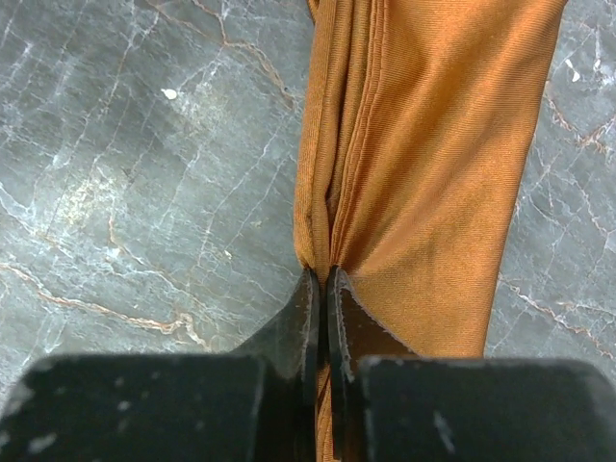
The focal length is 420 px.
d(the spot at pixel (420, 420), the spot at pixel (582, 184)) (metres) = 0.170
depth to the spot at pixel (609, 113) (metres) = 0.159
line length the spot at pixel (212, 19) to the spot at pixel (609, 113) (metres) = 0.156
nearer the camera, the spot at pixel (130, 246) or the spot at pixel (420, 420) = spot at pixel (420, 420)
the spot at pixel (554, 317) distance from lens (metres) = 0.168
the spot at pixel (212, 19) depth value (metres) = 0.142
